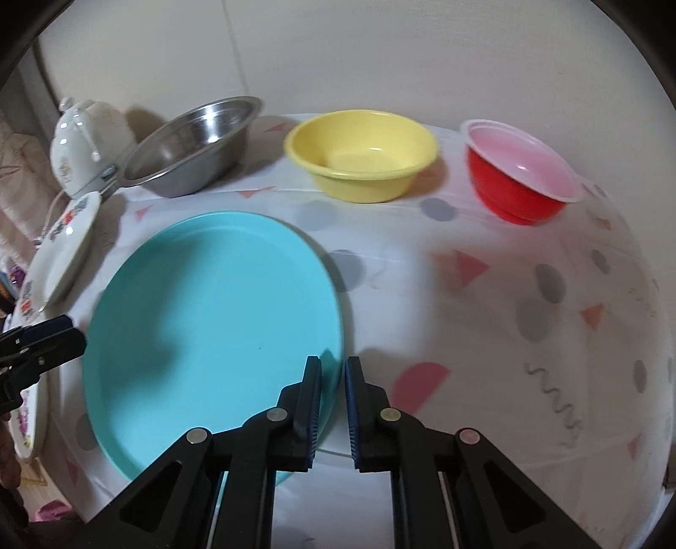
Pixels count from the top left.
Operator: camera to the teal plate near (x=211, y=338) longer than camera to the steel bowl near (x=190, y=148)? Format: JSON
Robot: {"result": false}
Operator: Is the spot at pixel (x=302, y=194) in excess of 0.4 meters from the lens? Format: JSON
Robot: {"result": false}
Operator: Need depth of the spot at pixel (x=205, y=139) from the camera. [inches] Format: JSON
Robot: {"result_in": 10}
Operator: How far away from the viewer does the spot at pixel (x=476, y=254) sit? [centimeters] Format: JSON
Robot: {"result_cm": 16}
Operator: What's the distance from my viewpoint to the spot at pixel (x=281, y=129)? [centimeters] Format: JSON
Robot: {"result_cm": 26}
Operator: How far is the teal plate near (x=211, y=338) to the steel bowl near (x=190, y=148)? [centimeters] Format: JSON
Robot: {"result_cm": 25}
